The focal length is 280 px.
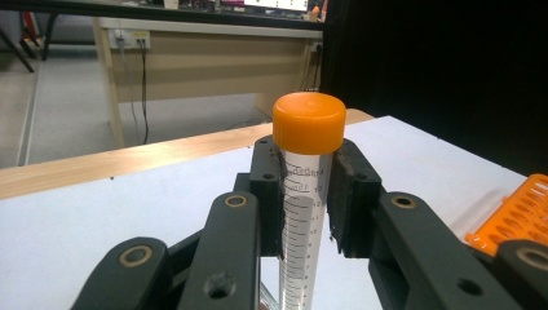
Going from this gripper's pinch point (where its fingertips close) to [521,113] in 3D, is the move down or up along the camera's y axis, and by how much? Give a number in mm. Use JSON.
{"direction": "up", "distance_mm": 143}

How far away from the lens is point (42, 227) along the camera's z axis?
271 millimetres

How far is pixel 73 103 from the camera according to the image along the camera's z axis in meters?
2.139

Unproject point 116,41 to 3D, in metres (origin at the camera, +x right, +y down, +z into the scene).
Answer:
(-0.717, -0.518, 1.273)

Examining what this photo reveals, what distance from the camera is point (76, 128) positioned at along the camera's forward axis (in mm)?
1816

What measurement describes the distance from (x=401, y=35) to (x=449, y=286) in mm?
1454

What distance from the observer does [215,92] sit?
166.9 cm

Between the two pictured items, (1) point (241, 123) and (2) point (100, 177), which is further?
(1) point (241, 123)

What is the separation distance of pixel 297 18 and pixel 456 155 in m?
1.159

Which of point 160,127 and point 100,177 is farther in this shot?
point 160,127

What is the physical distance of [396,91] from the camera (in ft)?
4.414

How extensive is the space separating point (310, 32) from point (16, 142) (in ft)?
6.036

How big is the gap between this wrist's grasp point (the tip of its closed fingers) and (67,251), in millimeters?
256

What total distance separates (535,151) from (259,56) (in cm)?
136.8

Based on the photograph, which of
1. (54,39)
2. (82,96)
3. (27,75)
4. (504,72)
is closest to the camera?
(504,72)

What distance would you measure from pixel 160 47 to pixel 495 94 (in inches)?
56.81

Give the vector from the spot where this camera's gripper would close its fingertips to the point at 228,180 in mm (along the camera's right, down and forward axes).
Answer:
(-71, 32, 265)

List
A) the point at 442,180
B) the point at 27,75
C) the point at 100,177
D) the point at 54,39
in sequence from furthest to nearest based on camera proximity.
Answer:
the point at 54,39
the point at 27,75
the point at 442,180
the point at 100,177

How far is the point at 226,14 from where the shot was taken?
48.33 inches

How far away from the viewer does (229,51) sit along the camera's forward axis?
1585 mm

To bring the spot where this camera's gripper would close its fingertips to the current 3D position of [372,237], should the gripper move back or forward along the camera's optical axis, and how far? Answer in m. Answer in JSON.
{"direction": "back", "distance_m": 0.032}

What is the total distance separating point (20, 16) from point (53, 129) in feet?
7.187

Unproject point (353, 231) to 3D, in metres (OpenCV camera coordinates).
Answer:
(0.023, 0.022, 0.082)

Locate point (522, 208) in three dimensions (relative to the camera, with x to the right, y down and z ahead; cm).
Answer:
(28.8, 6.2, 32.2)

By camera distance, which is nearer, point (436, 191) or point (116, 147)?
point (436, 191)

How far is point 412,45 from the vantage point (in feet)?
4.034

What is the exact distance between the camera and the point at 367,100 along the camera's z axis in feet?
4.938
